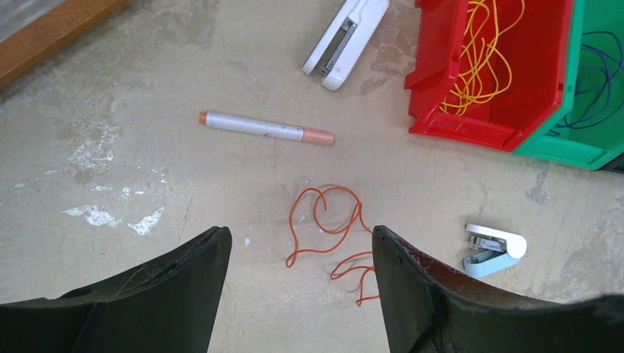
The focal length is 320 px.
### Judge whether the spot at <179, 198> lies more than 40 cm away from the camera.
no

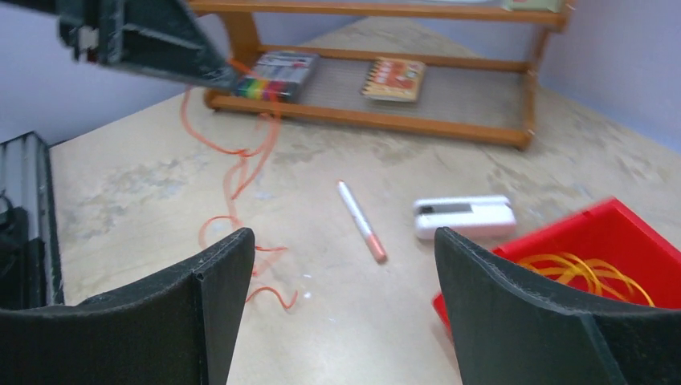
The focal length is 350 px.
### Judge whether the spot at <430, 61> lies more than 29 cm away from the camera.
yes

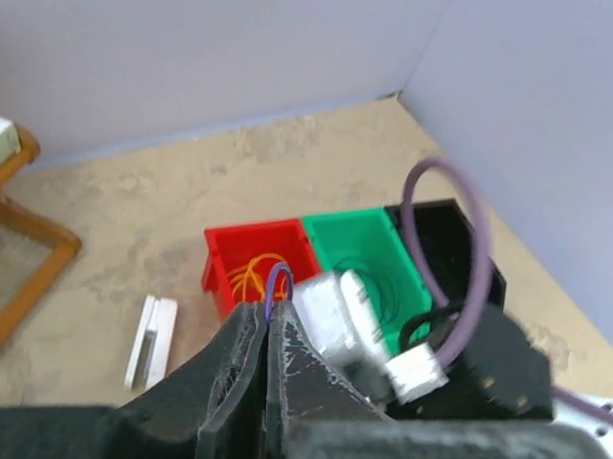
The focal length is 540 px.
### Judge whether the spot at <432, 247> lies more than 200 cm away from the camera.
no

